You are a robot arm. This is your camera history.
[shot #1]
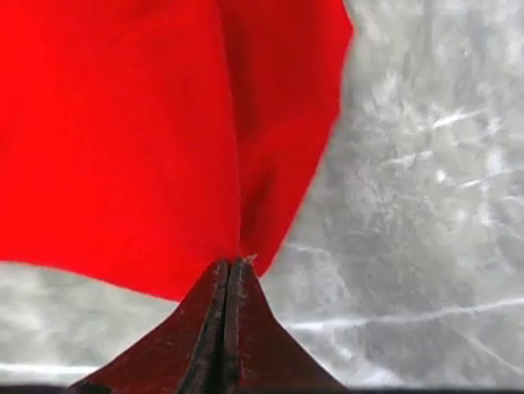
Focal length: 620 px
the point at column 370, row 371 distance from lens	248 millimeters
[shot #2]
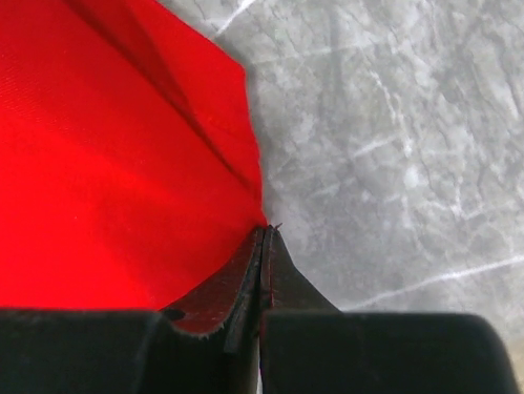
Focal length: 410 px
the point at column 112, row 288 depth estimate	172 millimeters
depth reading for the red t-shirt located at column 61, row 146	137 millimeters
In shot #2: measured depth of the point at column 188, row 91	130 millimeters
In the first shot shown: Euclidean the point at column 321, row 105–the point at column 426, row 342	103 millimeters
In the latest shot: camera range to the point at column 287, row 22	124 millimeters
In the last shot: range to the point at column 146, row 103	132 millimeters
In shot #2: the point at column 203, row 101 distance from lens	132 millimeters
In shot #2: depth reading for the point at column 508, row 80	139 millimeters
